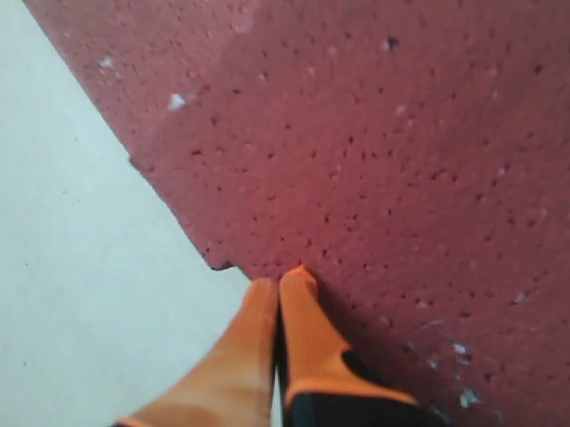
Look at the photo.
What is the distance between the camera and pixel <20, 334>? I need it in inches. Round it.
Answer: 11 inches.
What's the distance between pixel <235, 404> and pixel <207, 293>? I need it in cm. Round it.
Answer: 18 centimetres.
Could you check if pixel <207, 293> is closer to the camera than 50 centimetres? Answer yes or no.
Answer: Yes.
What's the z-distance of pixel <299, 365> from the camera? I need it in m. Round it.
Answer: 0.08 metres.
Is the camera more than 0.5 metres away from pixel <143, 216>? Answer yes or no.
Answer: No.
